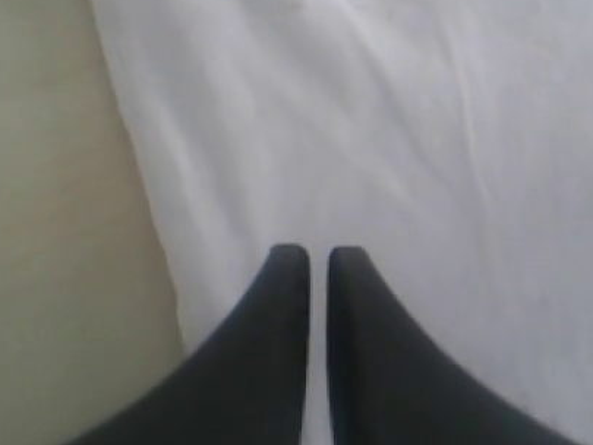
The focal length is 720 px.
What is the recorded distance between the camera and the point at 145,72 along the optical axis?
15.7cm

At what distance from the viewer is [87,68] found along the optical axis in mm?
152

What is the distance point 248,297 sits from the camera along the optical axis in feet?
0.319

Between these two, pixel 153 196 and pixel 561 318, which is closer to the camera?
pixel 153 196

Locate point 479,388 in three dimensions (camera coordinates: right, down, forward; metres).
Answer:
(0.018, 0.016, 0.073)

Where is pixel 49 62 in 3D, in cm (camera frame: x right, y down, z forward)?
(-5.1, -3.3, 14.9)

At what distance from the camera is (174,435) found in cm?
6.5

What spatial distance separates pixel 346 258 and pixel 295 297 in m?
0.016

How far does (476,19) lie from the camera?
20.1cm

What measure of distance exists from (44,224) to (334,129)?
71 millimetres

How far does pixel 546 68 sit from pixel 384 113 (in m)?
0.063

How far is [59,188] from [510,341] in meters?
0.131

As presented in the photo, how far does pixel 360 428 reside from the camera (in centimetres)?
6.8

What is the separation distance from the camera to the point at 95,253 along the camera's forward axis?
155mm

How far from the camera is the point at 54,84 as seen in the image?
0.491 ft

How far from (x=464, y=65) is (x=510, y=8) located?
26 mm

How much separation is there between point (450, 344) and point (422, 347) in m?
0.120

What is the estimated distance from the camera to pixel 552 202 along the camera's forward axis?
0.217 metres

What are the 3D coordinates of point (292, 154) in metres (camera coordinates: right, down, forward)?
(-0.001, -0.017, 0.175)

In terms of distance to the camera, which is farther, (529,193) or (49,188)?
(529,193)
